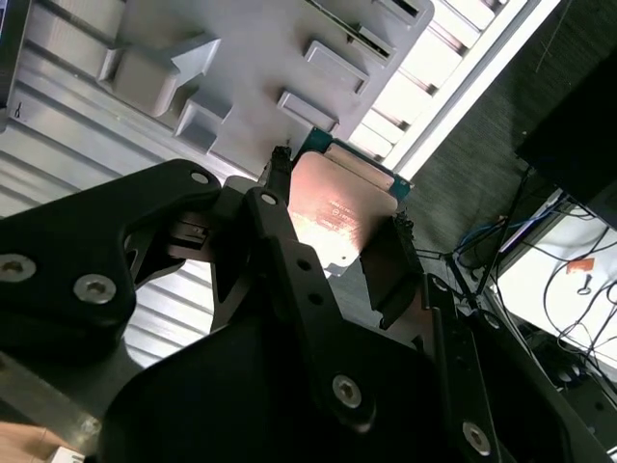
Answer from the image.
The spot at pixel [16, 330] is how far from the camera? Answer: around 5.5 centimetres
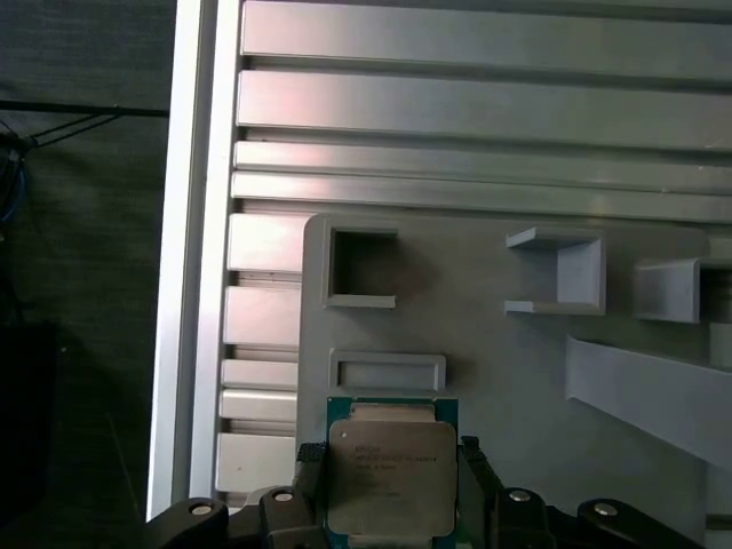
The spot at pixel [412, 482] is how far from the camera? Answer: around 14.9 centimetres
